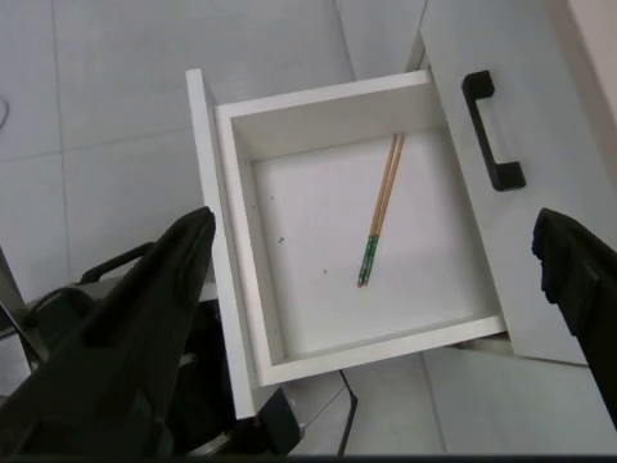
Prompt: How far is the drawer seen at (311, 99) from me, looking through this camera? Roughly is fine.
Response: 52 centimeters

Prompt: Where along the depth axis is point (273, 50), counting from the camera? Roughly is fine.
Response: 113 centimeters

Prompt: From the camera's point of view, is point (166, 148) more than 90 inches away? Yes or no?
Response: no

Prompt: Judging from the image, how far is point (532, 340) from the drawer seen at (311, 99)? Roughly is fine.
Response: 36 centimeters

